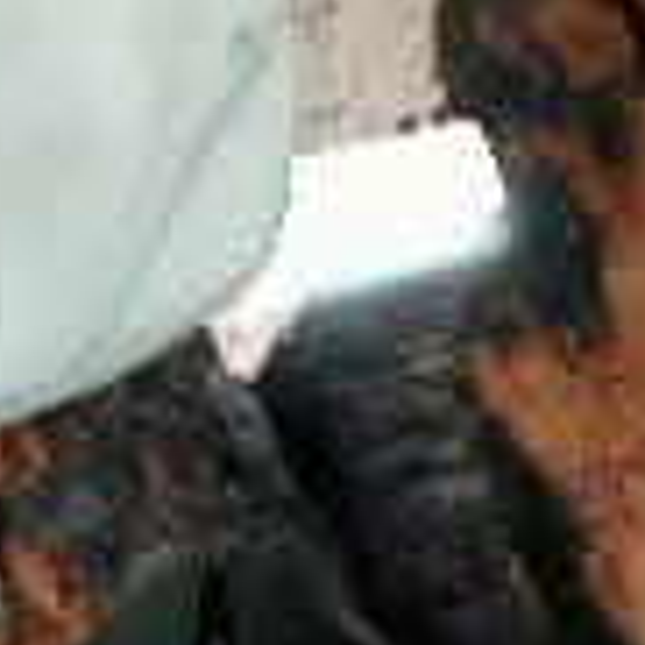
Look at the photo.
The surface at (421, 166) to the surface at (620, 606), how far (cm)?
~16.6 centimeters

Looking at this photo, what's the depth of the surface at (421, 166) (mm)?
~607 millimeters

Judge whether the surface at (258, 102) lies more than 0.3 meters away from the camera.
Yes

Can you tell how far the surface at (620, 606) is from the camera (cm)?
~56.9 centimeters

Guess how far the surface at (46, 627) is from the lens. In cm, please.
~52.0 centimeters

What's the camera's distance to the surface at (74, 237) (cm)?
~51.7 centimeters

